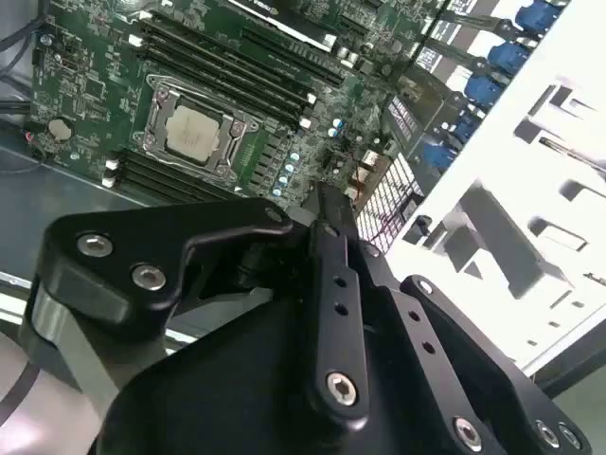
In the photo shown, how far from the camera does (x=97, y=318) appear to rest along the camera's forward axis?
0.07 metres

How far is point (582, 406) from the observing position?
167.4 centimetres

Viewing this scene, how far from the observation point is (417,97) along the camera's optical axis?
25.7 centimetres

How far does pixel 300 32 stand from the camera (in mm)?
235

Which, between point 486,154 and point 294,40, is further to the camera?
point 294,40

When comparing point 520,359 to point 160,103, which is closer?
point 160,103

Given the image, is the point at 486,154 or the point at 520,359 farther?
the point at 520,359

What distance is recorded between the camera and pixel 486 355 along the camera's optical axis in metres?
0.10

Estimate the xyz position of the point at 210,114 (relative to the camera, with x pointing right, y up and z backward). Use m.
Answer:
(-0.080, 0.097, -0.331)

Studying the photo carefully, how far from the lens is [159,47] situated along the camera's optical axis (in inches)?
12.04

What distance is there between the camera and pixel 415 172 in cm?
23.9

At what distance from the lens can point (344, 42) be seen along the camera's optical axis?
0.30 m

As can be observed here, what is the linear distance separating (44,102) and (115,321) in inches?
13.94

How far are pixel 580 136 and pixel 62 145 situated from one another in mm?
486

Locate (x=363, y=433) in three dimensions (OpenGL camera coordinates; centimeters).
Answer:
(1.1, -3.7, -6.6)

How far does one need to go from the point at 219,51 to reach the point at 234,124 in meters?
0.06

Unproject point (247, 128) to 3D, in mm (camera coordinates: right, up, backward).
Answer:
(-49, 87, -339)

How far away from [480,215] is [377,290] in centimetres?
30.0

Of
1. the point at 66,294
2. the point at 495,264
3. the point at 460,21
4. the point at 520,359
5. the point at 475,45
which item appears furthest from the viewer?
the point at 520,359

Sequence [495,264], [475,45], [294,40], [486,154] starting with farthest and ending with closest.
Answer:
[495,264], [294,40], [475,45], [486,154]

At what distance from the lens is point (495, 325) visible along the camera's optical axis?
48.7 cm

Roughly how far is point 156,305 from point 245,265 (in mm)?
43
